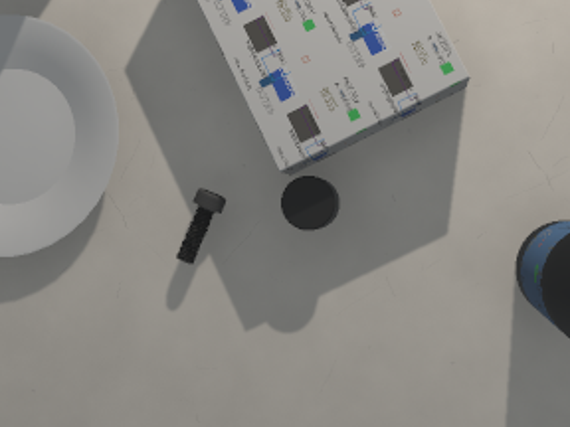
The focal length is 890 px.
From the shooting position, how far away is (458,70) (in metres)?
0.641

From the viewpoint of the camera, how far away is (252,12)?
664 millimetres

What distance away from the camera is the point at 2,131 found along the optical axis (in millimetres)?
754

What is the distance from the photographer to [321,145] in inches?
25.84

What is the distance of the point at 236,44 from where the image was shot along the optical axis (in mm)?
666

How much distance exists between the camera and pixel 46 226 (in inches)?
29.03

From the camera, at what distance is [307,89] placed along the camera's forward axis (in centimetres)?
65.8

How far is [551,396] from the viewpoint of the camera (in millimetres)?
691

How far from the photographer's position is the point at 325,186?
0.676 meters
